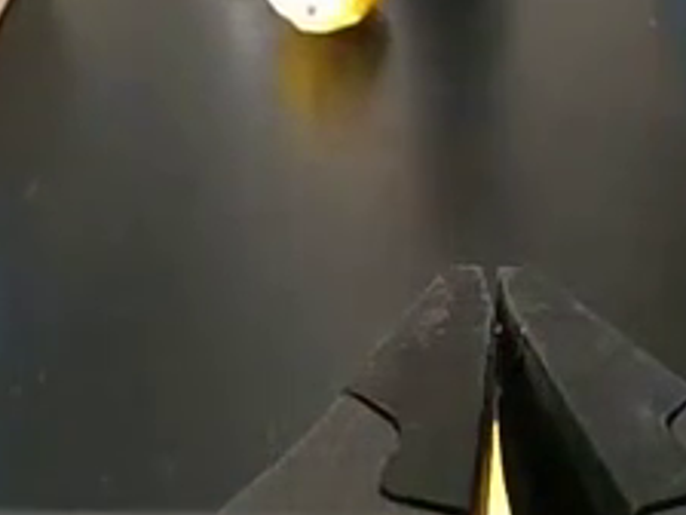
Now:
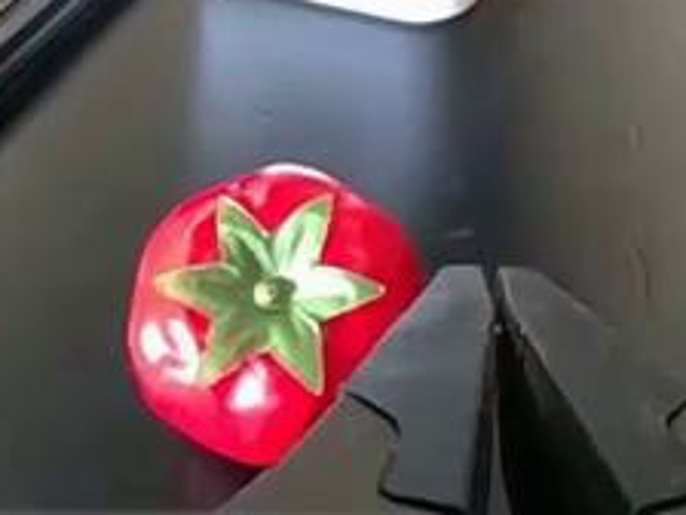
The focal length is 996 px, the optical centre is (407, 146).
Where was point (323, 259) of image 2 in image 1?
out of view
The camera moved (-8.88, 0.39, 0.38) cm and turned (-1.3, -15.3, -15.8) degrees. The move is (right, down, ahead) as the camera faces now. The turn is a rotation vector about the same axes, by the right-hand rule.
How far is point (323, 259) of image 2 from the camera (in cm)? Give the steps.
In image 1: out of view, so can't triangulate
Depth by eye: about 22.0 cm
